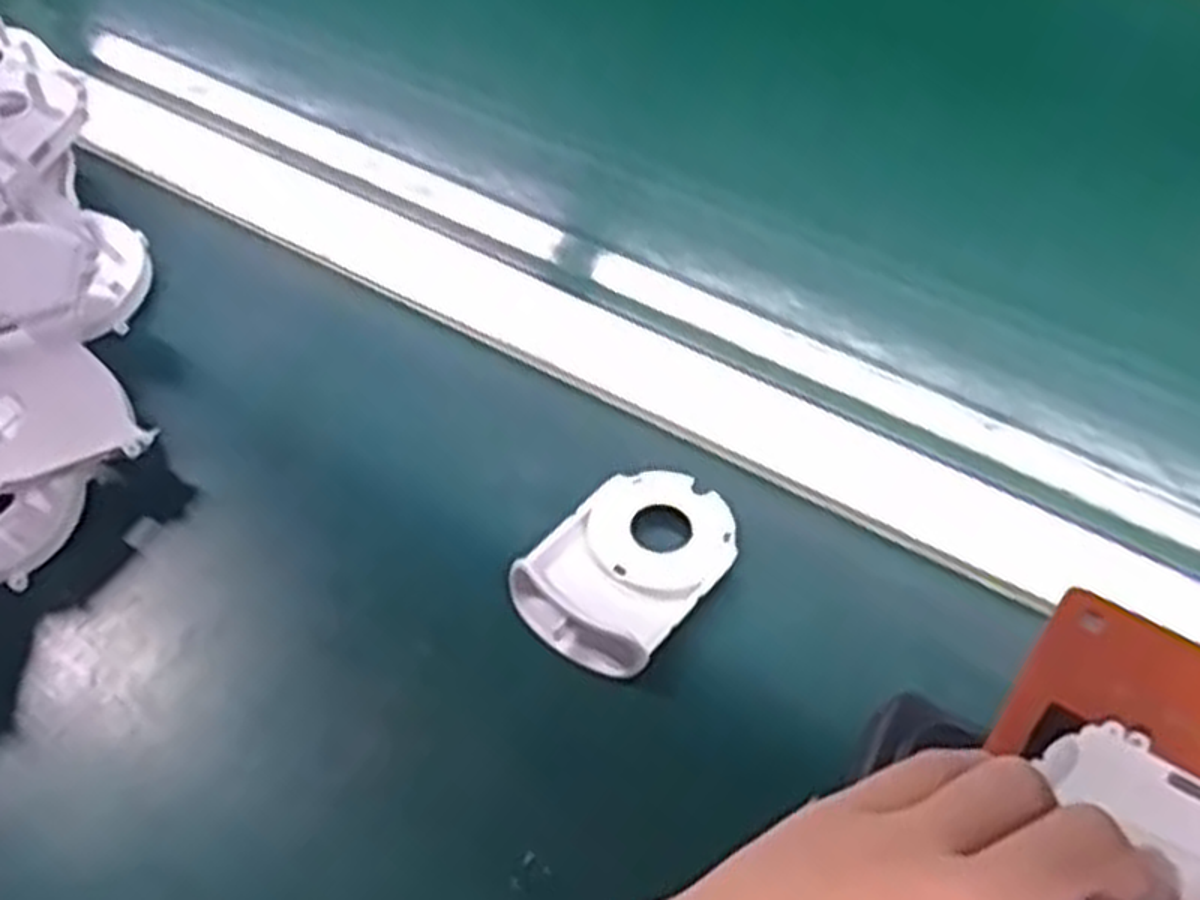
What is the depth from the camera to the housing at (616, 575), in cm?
44.3
